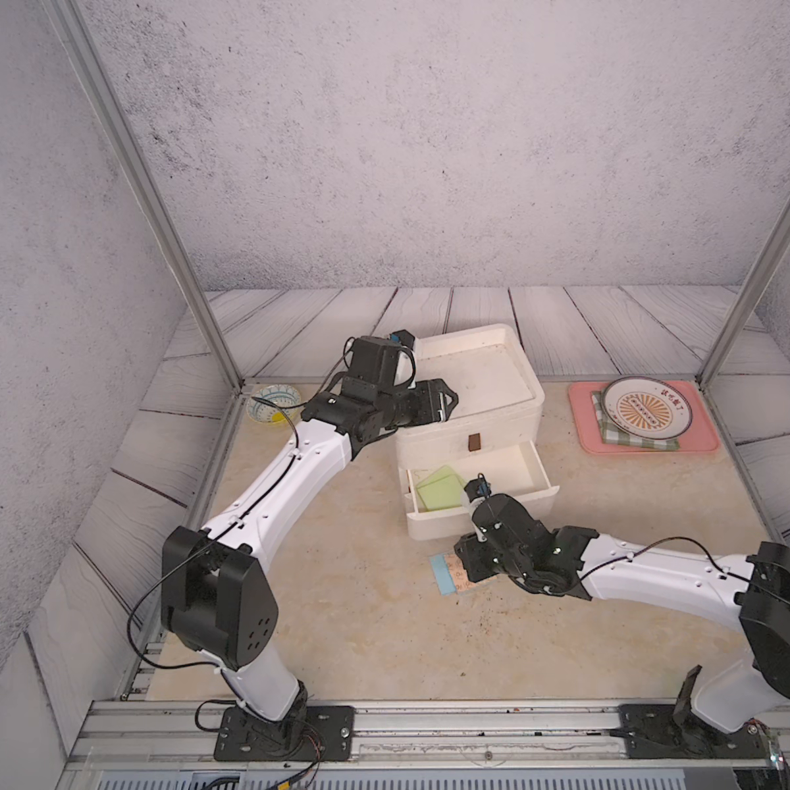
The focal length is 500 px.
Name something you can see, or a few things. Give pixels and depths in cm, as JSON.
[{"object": "green checkered cloth", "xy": [610, 434], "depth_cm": 110.4}, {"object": "pink tray", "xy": [701, 436], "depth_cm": 111.2}, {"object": "aluminium base rail", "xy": [559, 746], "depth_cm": 73.7}, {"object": "orange patterned plate", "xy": [650, 407], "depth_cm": 116.0}]
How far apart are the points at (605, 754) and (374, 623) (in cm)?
40.7
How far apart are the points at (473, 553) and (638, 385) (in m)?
0.673
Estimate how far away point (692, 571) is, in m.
0.502
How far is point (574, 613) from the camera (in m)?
0.870
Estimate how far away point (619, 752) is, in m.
0.730
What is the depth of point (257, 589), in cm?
45.8
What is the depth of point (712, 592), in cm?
47.6
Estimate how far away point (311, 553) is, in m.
0.944
